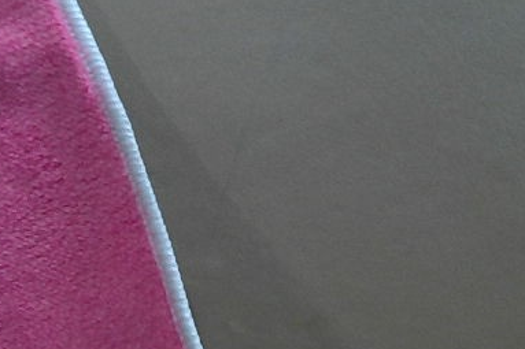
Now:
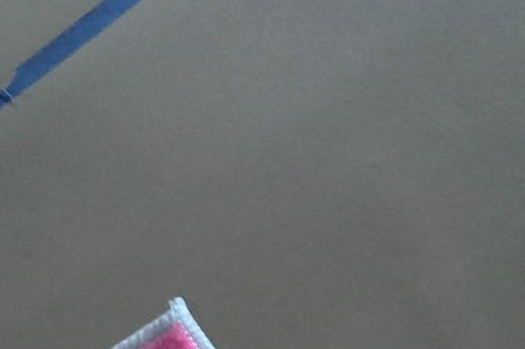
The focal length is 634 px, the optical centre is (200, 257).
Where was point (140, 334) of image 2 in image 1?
out of view
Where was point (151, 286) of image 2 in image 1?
out of view
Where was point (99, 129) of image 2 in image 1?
out of view
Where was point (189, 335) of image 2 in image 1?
out of view
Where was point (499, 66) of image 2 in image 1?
out of view
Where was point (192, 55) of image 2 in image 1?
out of view
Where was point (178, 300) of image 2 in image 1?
out of view
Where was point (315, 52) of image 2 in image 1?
out of view
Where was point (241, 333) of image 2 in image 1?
out of view
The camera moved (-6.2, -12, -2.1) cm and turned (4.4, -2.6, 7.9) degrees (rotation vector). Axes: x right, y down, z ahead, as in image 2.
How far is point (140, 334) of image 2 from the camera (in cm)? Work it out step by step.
In image 1: out of view, so can't triangulate
Depth ≈ 24.9 cm
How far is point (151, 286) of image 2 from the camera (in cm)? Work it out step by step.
In image 1: out of view, so can't triangulate
Depth ≈ 25.1 cm
